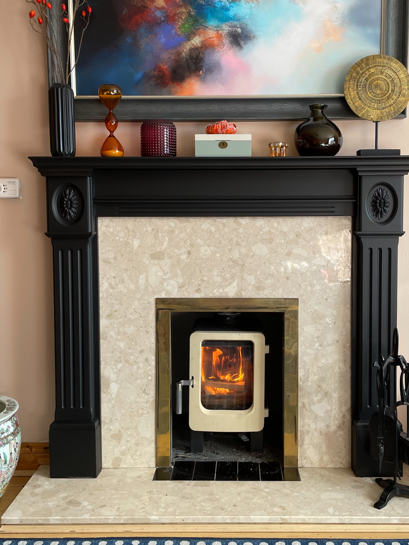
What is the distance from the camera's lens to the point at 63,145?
6.77 ft

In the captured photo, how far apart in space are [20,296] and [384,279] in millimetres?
1586

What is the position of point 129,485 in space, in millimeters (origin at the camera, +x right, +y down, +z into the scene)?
(-300, 861, 2149)

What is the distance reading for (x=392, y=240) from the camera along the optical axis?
2.08 meters

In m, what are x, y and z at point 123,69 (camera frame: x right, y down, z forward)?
(-0.35, -0.87, 2.15)

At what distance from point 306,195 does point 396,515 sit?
49.5 inches

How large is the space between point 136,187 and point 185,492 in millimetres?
1244

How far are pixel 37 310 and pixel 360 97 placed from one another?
65.7 inches

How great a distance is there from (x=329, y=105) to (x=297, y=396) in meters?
1.26

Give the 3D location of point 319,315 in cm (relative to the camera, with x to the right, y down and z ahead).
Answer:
(49, 18, 217)

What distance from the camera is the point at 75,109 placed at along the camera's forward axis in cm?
219

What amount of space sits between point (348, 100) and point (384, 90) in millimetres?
147

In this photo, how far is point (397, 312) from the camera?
2.24 meters

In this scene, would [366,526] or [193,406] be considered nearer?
[366,526]

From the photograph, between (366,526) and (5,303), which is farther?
(5,303)

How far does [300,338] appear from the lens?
2.19 m

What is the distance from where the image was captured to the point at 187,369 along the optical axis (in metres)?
2.48

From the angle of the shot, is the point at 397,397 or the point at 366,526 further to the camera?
the point at 397,397

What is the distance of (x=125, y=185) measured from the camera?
2.12 metres

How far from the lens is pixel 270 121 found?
7.09 ft

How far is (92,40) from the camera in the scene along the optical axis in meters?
2.14
